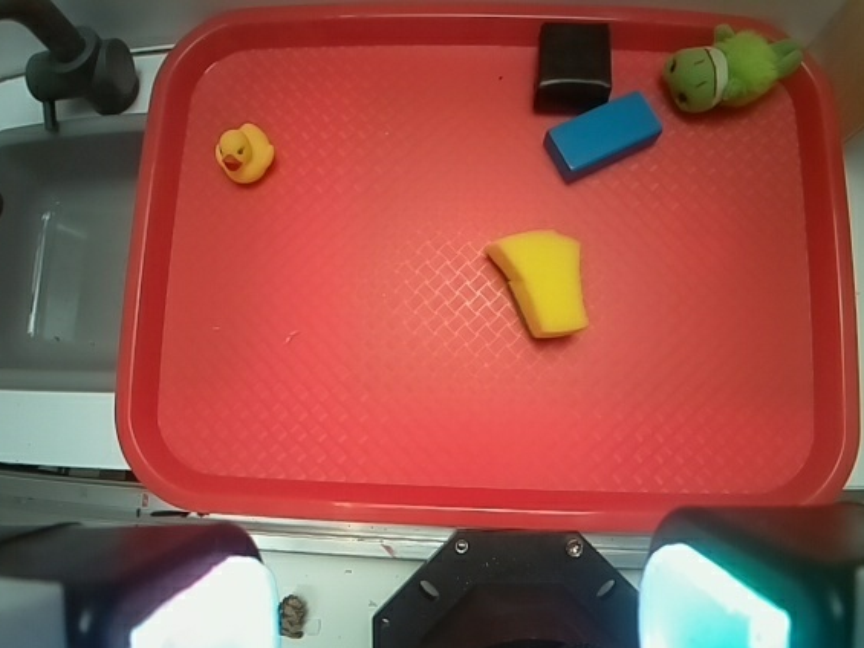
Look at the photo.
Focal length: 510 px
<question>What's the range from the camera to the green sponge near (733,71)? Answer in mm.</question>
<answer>262 millimetres</answer>
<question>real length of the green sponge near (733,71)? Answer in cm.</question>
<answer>6.3 centimetres</answer>
